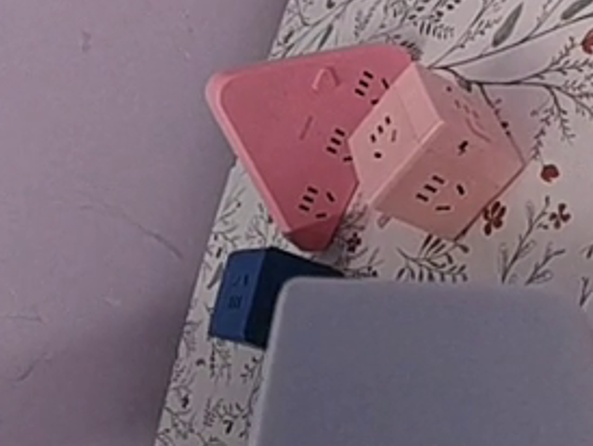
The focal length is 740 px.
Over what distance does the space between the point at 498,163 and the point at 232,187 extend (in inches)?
15.44

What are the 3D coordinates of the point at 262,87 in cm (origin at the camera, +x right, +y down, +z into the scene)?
(-2.2, -8.3, 45.0)

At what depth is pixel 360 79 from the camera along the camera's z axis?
0.472m

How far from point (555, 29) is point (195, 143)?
0.477m

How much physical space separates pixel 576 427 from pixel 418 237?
341 mm

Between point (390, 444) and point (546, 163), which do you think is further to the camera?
point (546, 163)

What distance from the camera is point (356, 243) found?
18.54 inches

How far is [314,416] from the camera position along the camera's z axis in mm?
79

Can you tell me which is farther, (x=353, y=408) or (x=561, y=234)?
(x=561, y=234)

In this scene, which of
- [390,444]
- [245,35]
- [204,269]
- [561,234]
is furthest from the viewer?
[245,35]

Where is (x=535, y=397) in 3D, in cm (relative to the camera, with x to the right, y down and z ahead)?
(2.7, 2.0, 8.0)

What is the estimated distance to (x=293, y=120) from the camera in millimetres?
463

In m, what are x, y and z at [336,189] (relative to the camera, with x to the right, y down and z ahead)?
(0.027, -0.022, 0.490)

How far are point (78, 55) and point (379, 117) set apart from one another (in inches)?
17.89

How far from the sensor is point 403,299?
0.095 metres

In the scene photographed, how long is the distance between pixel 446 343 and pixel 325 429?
0.066 ft

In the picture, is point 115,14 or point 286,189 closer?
point 286,189

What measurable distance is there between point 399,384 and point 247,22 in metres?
0.776

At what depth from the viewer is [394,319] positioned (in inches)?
3.62

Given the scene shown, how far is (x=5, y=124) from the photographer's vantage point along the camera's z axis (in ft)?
2.256

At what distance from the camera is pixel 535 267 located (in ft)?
1.073

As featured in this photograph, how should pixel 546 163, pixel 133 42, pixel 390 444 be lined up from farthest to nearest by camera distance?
pixel 133 42 > pixel 546 163 > pixel 390 444

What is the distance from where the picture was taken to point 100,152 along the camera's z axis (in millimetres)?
734
